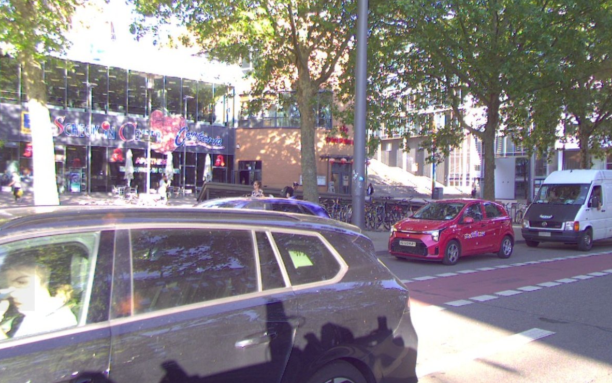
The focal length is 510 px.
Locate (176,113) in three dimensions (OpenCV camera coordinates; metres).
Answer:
(-10.85, -6.32, 43.30)

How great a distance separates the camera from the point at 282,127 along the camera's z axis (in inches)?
1776

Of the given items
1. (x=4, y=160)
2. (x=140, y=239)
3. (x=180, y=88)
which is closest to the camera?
(x=140, y=239)

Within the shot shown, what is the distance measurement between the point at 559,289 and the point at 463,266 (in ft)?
8.41

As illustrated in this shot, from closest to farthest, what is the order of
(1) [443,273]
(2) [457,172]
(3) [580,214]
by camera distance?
(1) [443,273]
(3) [580,214]
(2) [457,172]

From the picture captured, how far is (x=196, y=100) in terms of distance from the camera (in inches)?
1745

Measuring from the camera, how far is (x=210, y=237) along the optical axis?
2.71 meters

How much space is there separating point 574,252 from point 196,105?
35.6 m

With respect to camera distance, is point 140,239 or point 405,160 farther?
point 405,160

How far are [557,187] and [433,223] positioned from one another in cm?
797

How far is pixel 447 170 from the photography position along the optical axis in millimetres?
73966

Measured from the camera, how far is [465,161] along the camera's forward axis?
2767 inches

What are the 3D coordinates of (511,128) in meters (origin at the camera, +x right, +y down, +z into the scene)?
(14.07, -4.13, 35.03)

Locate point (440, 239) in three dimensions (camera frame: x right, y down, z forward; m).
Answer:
(2.98, 1.01, 11.34)

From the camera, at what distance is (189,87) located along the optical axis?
1937 inches

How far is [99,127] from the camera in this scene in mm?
39555

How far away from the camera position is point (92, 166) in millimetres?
39281

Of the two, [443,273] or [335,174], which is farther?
[335,174]

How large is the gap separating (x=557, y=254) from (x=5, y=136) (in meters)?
35.7

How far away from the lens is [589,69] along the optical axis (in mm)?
28404

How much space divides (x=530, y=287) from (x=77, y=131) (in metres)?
36.9

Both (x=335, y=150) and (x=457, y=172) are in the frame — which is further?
(x=457, y=172)

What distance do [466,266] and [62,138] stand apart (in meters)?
34.9
